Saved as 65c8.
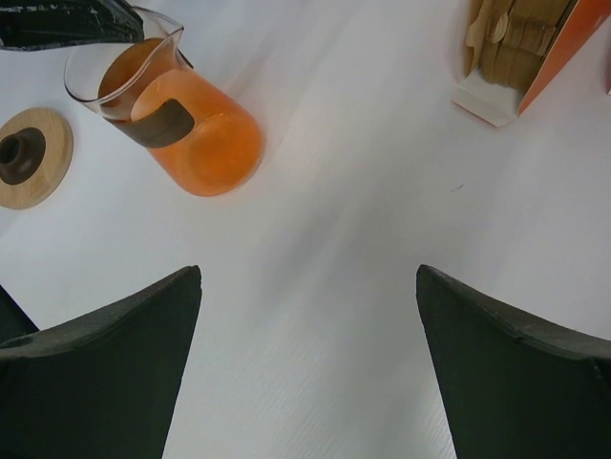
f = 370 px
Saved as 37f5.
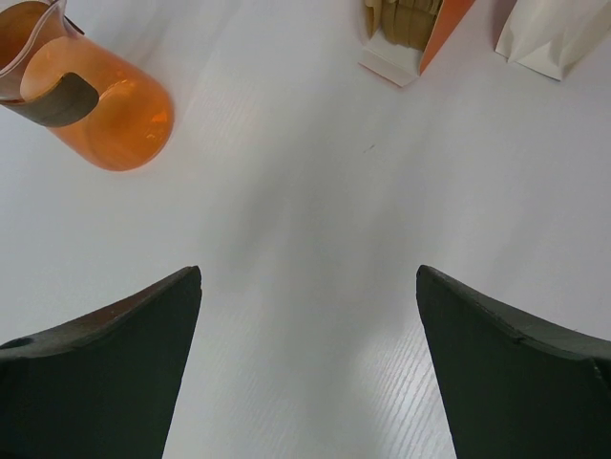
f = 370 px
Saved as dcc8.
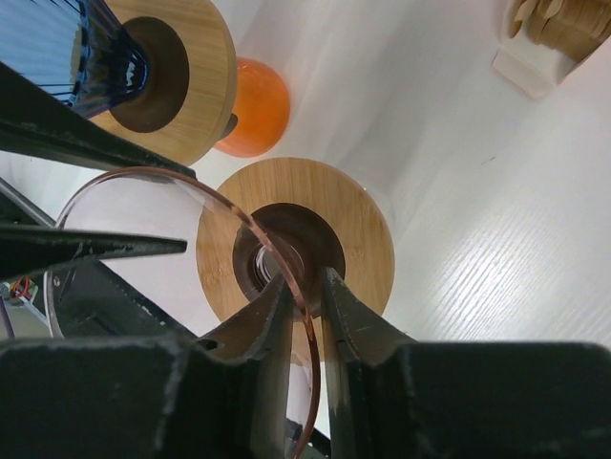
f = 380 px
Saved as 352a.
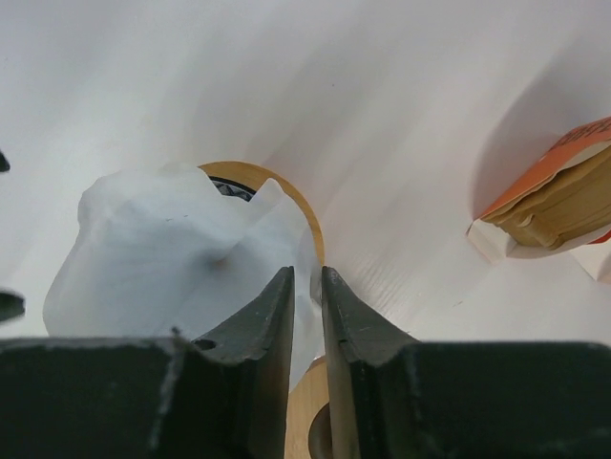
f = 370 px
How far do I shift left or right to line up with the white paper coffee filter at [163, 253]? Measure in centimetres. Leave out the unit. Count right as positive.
-6.4

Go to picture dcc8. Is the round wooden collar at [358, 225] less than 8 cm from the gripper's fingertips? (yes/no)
yes

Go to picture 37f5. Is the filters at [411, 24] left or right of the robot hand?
right

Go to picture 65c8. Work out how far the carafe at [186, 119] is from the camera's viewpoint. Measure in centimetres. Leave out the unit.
25.7

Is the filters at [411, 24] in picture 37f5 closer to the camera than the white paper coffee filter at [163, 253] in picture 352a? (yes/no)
no

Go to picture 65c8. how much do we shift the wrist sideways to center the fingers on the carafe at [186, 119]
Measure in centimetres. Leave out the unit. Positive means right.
-8.4

